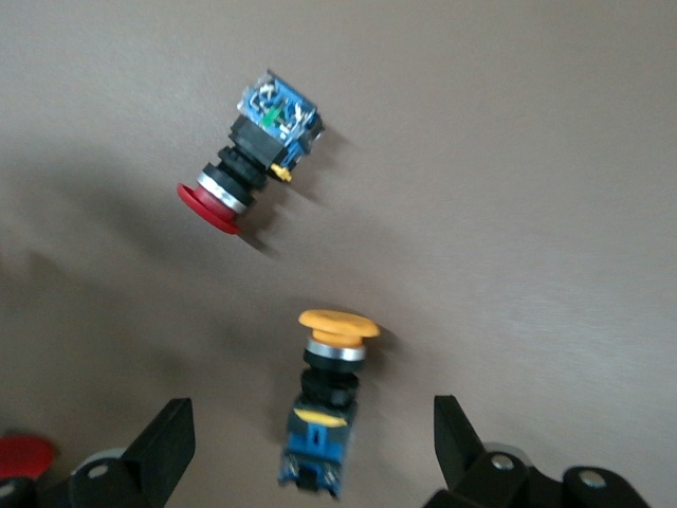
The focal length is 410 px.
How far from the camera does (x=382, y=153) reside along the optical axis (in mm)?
218

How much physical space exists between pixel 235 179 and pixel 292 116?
4.1 cm

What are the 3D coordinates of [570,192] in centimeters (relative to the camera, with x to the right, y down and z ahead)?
(11.4, -3.2, 20.3)

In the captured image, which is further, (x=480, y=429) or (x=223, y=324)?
(x=223, y=324)

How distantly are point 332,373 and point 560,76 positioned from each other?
185mm

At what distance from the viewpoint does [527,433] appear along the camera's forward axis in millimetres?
201

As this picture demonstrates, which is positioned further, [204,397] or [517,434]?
[204,397]

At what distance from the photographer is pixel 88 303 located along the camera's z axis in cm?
24.1

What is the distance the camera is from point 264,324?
224 mm

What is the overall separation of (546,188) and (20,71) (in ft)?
1.046

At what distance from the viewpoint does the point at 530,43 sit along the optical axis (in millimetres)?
208

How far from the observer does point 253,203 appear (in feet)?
0.725

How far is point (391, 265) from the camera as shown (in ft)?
0.705

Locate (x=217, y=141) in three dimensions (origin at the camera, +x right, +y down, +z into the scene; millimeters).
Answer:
(-70, -65, 233)

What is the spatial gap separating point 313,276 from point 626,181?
0.536 ft

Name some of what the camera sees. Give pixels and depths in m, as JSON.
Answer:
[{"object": "mat", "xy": [508, 254], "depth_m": 0.206}]

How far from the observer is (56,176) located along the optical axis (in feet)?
0.813

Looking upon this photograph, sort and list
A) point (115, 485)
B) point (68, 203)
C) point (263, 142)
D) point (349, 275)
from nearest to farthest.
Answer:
point (115, 485), point (263, 142), point (349, 275), point (68, 203)
